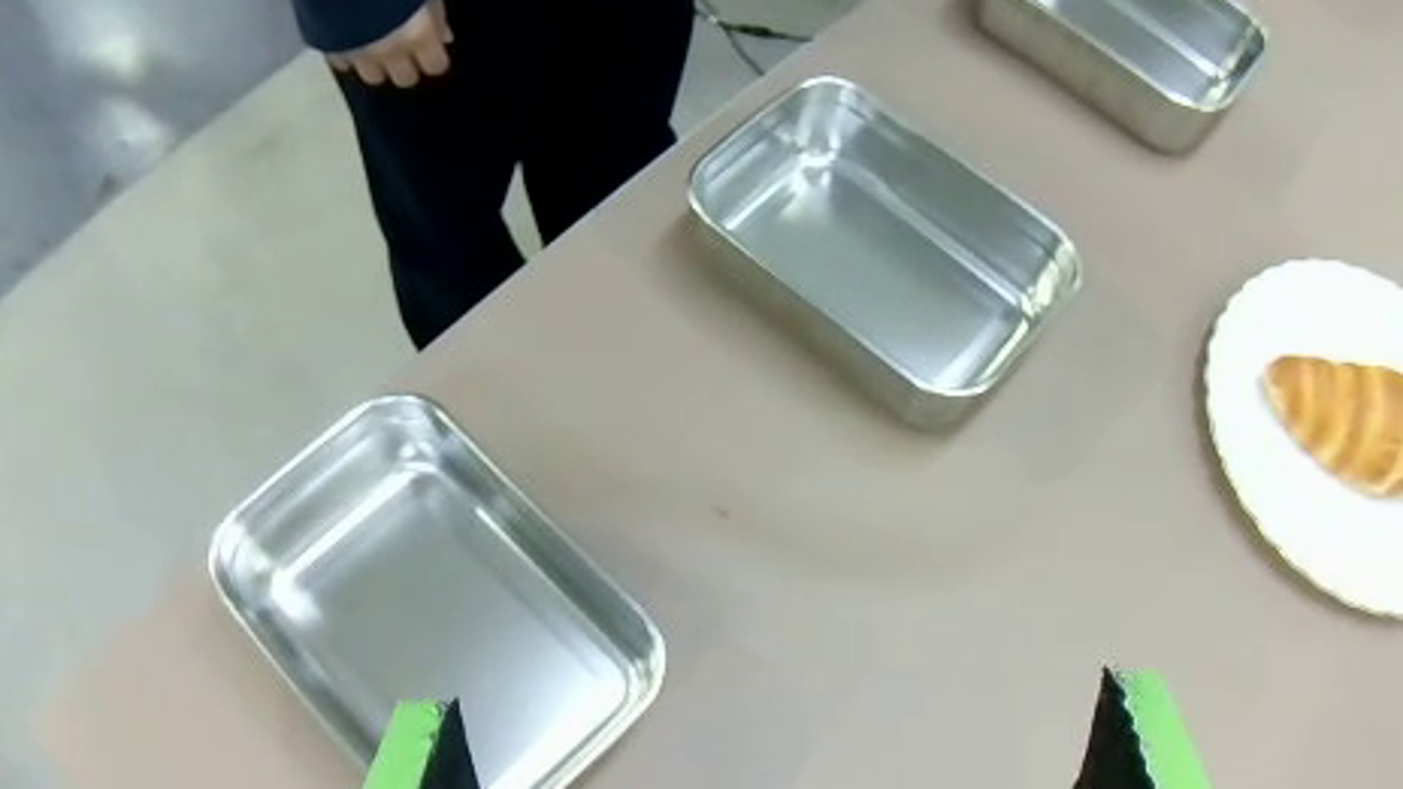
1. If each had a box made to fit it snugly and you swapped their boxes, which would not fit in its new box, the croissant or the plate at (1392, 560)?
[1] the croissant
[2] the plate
2
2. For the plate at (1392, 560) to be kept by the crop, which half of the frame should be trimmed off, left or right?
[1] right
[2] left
2
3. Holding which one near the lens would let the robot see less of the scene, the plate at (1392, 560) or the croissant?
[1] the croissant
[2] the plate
2
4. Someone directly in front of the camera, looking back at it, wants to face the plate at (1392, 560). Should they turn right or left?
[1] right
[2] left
2
